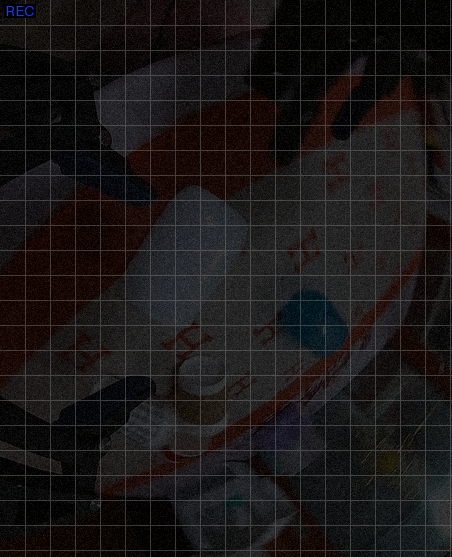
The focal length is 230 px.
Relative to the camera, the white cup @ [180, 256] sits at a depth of 0.146 metres.
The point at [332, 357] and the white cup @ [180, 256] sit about 0.458 metres from each other.
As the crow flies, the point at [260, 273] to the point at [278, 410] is 0.394 metres.
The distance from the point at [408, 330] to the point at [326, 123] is 0.836 metres.
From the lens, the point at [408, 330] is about 0.669 metres away.
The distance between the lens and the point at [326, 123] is 0.202 metres.
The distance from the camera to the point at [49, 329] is 0.168 metres.
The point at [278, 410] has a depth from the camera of 0.473 metres.
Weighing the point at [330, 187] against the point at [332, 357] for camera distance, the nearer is the point at [330, 187].
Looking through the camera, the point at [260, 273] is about 0.253 metres away.
